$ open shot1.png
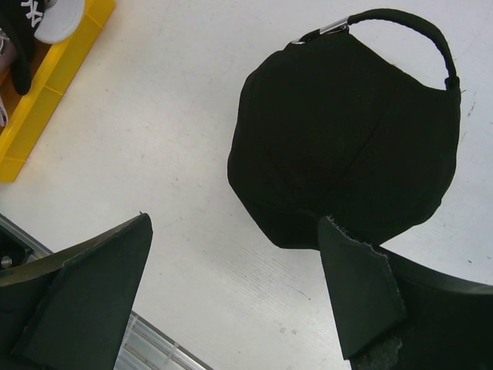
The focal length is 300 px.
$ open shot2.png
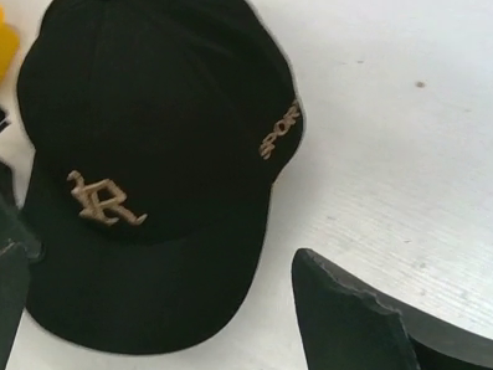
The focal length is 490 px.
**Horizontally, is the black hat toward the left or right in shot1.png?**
right

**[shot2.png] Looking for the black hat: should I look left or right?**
left

